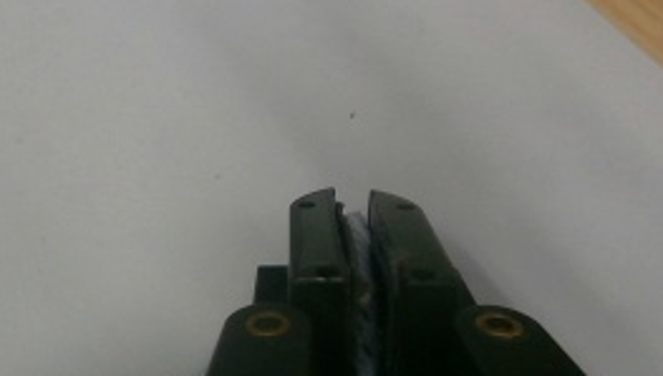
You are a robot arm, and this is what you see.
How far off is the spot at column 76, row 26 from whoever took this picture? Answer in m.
Roughly 0.152 m from the viewpoint.
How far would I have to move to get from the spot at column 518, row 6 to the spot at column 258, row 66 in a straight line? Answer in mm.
That's roughly 80 mm.
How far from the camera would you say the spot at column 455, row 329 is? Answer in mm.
That's 73 mm.
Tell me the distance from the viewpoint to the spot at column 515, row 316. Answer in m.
Around 0.075 m.
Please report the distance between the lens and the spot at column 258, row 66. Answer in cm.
It's about 15.2 cm away.
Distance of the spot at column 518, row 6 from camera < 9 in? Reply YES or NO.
YES
